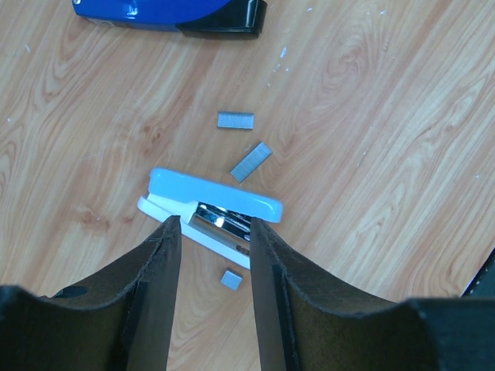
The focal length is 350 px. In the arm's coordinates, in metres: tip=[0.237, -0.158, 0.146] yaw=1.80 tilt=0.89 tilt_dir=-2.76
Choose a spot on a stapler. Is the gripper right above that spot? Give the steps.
Stapler: pixel (217, 208)
Where the gripper would land: (241, 205)
Error right in the image ≈ -0.018 m
Error up in the image ≈ -0.003 m
Image right, in the arm's axes = (cos(yaw), sin(yaw)) = (cos(1.80), sin(1.80)) = (-0.227, 0.974)
Image up, in the arm's axes = (-sin(yaw), cos(yaw)) = (-0.974, -0.227)
Move = error right · image right + error up · image up = -0.018 · (-0.227, 0.974) + (-0.003) · (-0.974, -0.227) = (0.007, -0.017) m
New position = tip + move = (0.237, -0.158) + (0.007, -0.017) = (0.244, -0.175) m
Distance to move = √(0.007² + (-0.017)²) = 0.018 m
Lined up (within 0.02 m)? 0.018 < 0.02, so yes
